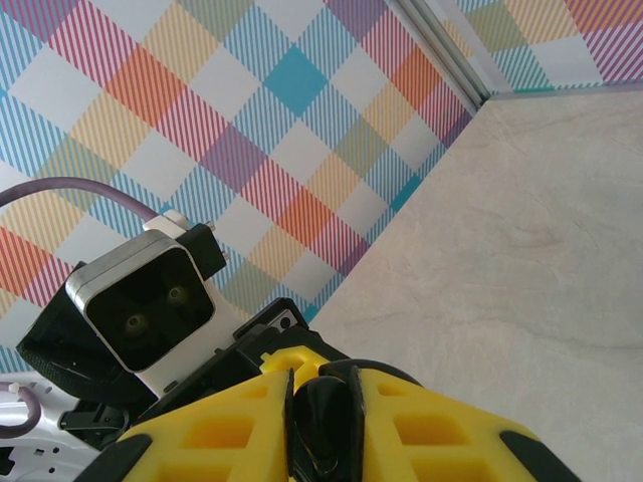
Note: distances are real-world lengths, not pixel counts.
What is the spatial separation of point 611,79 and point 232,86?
578 mm

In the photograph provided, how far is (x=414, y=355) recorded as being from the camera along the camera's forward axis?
0.53 meters

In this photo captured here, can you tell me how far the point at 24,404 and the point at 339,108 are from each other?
24.73 inches

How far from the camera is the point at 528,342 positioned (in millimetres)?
429

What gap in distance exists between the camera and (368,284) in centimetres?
69.8

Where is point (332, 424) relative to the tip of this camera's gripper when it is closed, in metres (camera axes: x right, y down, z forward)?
(0.002, 0.005, -0.005)

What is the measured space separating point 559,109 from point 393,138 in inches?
11.35

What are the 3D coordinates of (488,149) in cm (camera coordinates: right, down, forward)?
(29.5, -16.0, 67.3)

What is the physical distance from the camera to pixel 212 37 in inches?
24.66

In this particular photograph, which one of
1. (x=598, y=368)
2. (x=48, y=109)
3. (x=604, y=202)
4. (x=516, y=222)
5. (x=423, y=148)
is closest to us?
(x=598, y=368)

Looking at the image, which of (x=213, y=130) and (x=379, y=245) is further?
(x=379, y=245)

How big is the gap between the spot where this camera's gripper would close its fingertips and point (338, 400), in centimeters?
0.7

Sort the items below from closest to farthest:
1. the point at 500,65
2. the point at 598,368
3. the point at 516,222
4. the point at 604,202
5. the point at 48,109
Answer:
the point at 598,368 → the point at 604,202 → the point at 516,222 → the point at 48,109 → the point at 500,65

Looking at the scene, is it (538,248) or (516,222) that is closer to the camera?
(538,248)

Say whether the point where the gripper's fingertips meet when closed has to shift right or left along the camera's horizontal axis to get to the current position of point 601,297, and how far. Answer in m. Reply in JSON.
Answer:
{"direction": "right", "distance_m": 0.290}

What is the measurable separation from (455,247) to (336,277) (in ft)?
0.97

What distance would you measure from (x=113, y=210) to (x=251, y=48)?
13.81 inches

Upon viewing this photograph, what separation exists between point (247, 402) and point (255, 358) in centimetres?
9.5

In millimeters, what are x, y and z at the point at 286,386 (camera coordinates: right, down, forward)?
(-6, 29, 81)

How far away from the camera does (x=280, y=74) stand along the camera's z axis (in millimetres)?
678

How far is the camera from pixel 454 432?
0.07 m

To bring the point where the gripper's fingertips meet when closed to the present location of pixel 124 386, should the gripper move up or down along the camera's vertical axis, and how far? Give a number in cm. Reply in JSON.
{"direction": "down", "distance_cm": 4.6}

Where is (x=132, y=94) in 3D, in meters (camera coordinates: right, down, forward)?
(-0.287, -0.229, 0.609)

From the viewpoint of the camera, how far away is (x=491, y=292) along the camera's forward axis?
1.643 feet

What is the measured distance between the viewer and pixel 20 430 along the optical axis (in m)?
0.29

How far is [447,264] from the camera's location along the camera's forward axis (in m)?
0.59

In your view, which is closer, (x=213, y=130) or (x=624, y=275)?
(x=624, y=275)
